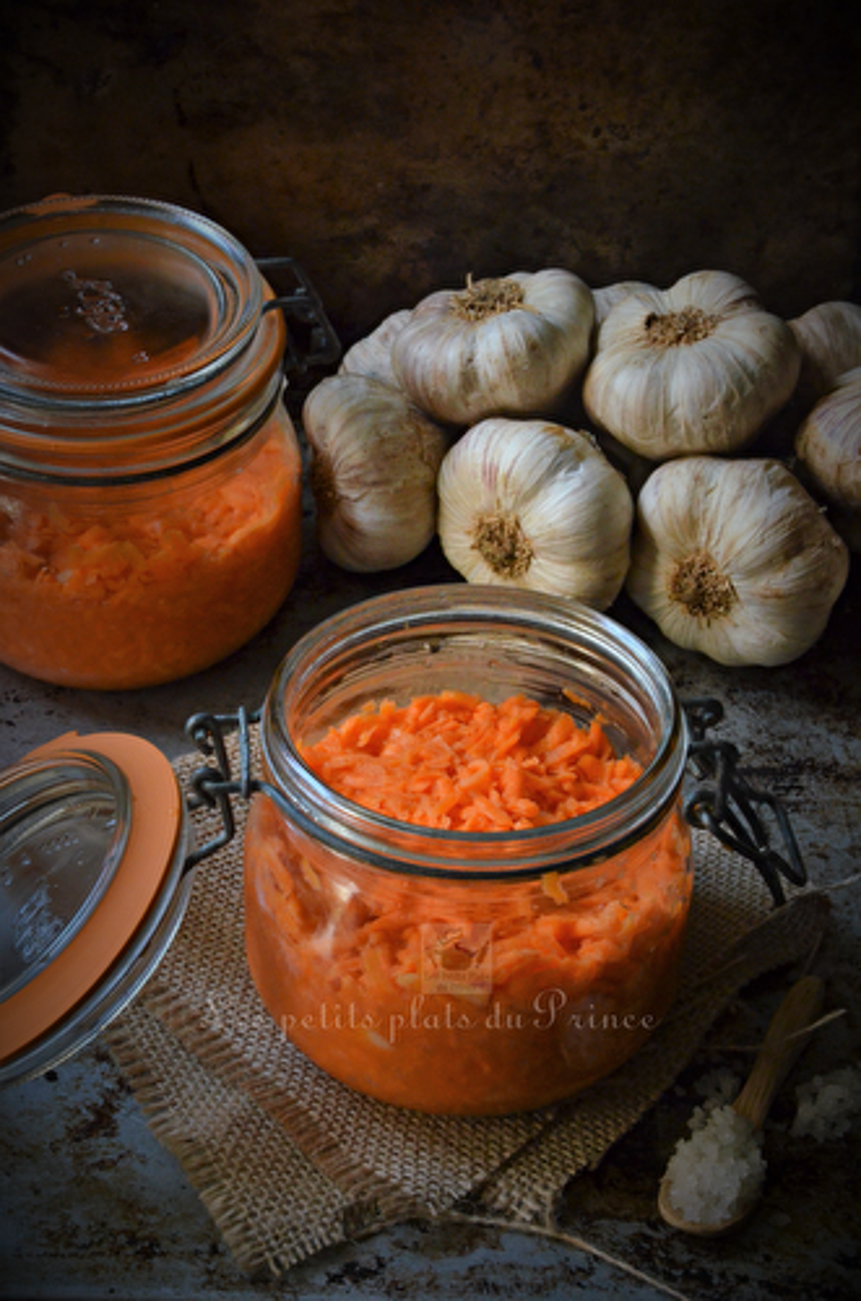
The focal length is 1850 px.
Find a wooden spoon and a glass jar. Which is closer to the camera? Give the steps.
Wooden spoon: at (760, 1088), depth ≈ 44.3 cm
Glass jar: at (469, 904), depth ≈ 40.0 cm
Comparison: 40.0 < 44.3
Closer to the camera: glass jar
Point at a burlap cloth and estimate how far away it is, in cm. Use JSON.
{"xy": [378, 1151], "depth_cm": 43.0}
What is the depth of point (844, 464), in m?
0.587
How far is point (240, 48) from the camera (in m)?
0.637
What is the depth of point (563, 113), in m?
0.652
